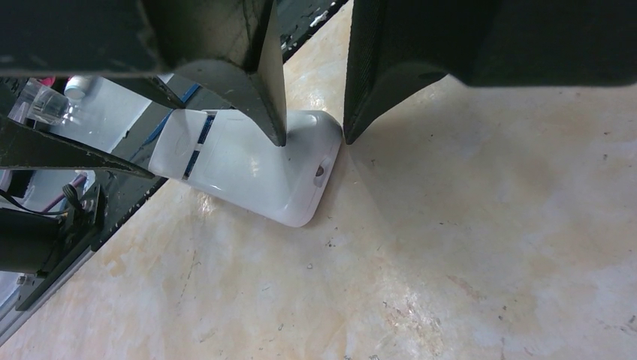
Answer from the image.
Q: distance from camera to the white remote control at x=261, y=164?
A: 6.4 inches
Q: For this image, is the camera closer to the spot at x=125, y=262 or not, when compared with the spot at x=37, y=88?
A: yes
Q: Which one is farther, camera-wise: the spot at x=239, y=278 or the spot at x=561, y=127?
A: the spot at x=239, y=278
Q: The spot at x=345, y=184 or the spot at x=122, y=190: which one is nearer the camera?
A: the spot at x=345, y=184
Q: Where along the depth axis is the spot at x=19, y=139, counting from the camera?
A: 5.2 inches
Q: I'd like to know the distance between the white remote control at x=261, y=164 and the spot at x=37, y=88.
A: 28.4 inches
